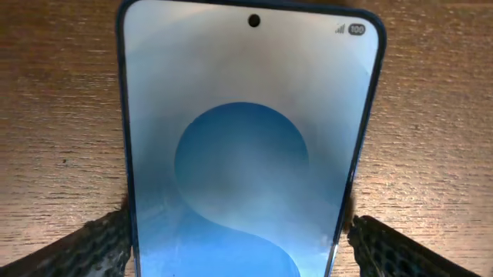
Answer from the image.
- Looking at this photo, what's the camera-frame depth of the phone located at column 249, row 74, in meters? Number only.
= 0.075
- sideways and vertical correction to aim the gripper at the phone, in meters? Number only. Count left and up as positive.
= [-0.002, +0.057]
